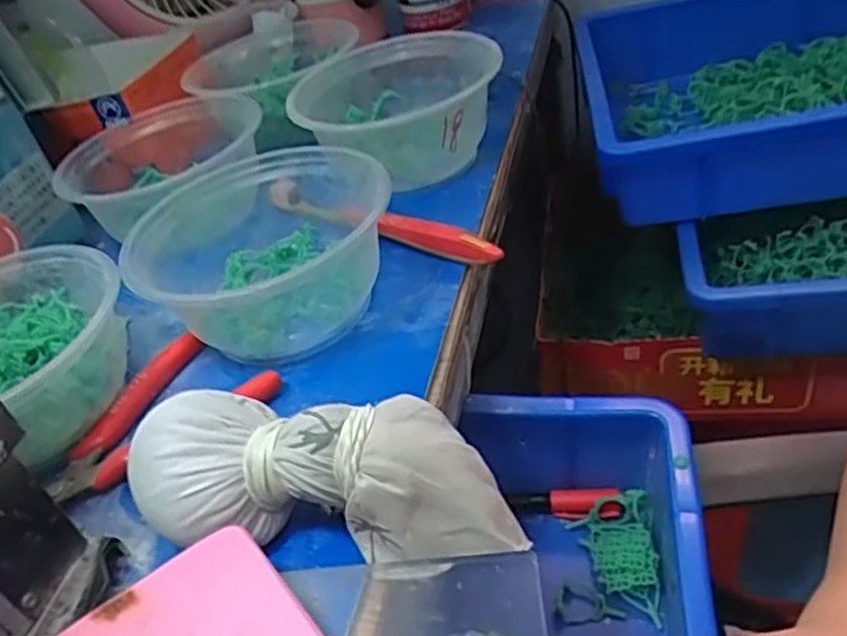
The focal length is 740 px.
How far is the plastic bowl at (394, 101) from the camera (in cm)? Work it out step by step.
Endpoints: (286, 109), (488, 109)
Actual size ≈ 13.1 cm
Size in the image = 488 - 286 = 202 px
Depth = focal length * actual size / size in the image = 740 * 13.1 / 202 = 48.0 cm
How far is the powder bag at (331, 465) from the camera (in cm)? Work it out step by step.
Endpoints: (126, 475), (499, 486)
Actual size ≈ 13.8 cm
Size in the image = sqrt((499 - 126)^2 + (486 - 475)^2) = 373 px
Depth = focal length * actual size / size in the image = 740 * 13.8 / 373 = 27.4 cm
